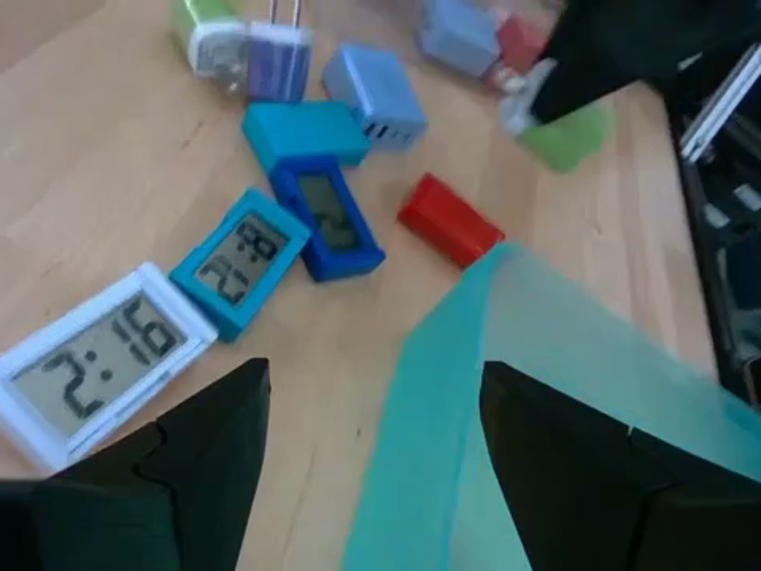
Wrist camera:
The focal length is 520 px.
Guess how far the light blue clock at (239,263) is from the lens. [inches]
~8.4 inches.
Please estimate how far the light blue clock at (239,263) lies from the light blue charger at (372,93). [inches]
~5.5 inches.
Sanity check: how long is the white clock at (91,369) really (inches)?
~2.5 inches.
Width across the white clock at (91,369), please. [inches]
~1.4 inches.
